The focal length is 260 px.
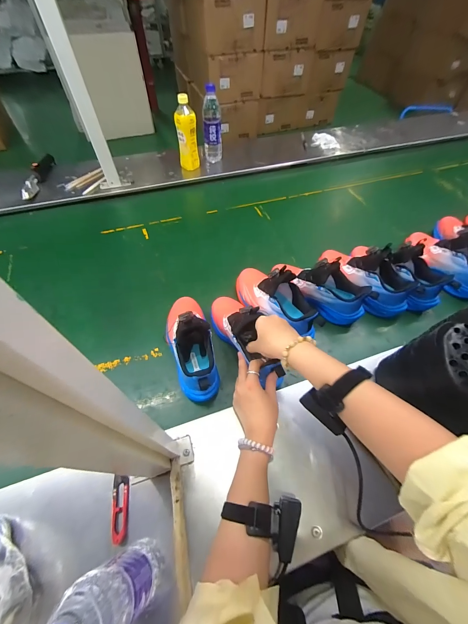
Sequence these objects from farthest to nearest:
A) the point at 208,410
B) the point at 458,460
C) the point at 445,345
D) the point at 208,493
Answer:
the point at 208,410, the point at 208,493, the point at 445,345, the point at 458,460

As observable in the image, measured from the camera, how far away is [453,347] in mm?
352

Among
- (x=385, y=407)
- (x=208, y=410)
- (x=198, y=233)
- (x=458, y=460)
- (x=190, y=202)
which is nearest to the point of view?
(x=458, y=460)

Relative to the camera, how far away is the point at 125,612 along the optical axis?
23.2 centimetres

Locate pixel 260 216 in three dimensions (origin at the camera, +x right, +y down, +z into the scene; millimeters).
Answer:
(88, -322, 859)

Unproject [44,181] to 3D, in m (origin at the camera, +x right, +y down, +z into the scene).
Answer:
(-0.662, -0.457, 0.892)

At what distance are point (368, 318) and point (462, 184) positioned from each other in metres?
0.966

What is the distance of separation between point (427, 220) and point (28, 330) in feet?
3.507

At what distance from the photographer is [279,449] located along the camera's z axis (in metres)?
0.456

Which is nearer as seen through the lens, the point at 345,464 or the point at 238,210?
the point at 345,464

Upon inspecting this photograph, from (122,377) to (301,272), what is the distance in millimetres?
465

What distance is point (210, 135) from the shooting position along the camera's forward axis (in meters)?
0.943

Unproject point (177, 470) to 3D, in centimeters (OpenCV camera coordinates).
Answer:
(-9.1, 25.6, 41.2)

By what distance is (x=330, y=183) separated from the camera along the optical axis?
101.1cm

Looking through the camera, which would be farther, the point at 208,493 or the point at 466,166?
the point at 466,166

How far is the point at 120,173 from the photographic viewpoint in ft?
3.076

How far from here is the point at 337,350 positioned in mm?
573

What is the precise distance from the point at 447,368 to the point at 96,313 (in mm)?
697

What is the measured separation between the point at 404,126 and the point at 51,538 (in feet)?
6.923

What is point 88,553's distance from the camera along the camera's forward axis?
14.82 inches

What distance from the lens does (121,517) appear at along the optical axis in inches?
15.02

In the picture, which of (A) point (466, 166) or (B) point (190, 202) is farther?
(A) point (466, 166)

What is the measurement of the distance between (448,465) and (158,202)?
0.996 m
